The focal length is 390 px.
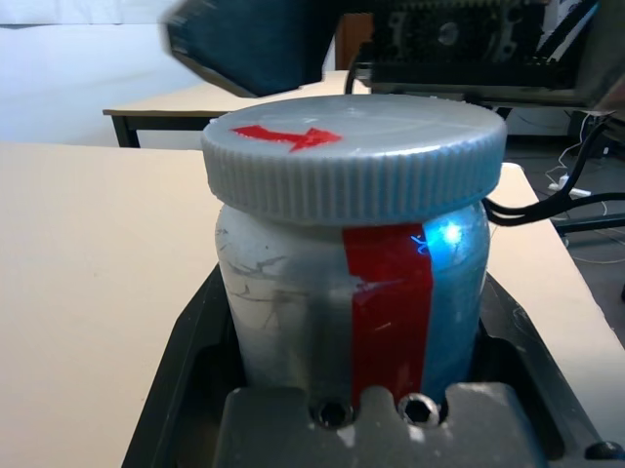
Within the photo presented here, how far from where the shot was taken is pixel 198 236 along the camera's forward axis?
0.407m

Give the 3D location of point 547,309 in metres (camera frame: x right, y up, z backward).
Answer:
(0.182, -0.058, -0.300)

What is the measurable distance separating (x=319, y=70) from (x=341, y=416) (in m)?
0.106

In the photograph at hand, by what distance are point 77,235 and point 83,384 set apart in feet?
0.713

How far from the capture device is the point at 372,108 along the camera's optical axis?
0.088 m

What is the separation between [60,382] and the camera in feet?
0.767

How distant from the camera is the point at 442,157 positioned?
6.1 centimetres

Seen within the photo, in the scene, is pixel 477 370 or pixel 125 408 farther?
pixel 125 408

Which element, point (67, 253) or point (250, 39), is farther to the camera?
point (67, 253)

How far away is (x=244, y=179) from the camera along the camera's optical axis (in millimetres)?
65

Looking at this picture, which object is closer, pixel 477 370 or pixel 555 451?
pixel 555 451

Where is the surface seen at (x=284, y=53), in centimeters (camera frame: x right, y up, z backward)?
(-0.9, 5.3, -11.2)

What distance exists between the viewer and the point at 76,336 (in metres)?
0.269

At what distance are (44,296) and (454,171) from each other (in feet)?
1.141

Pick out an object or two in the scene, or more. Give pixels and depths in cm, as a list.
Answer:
- ribbed grey cap (355, 156): 5.9 cm

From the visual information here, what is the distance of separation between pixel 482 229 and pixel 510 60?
0.075m

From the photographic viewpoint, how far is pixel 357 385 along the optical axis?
7.4 cm

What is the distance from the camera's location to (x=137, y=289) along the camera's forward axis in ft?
1.049
